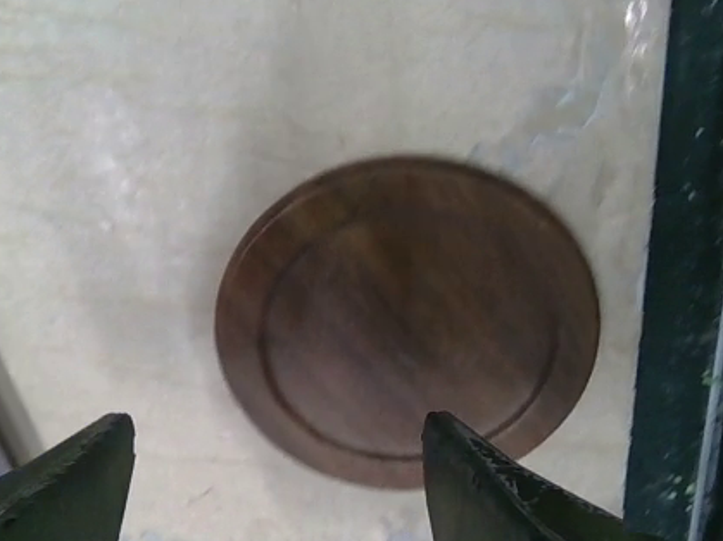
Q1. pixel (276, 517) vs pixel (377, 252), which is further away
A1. Pixel (276, 517).

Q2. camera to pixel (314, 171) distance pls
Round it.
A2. Approximately 15 cm.

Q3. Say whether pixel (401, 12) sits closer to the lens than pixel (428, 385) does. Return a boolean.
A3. True

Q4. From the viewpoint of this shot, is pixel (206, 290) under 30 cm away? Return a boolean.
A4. True

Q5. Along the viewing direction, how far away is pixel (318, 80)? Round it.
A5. Approximately 14 cm.

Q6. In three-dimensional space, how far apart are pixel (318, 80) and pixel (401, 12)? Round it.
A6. Approximately 2 cm.

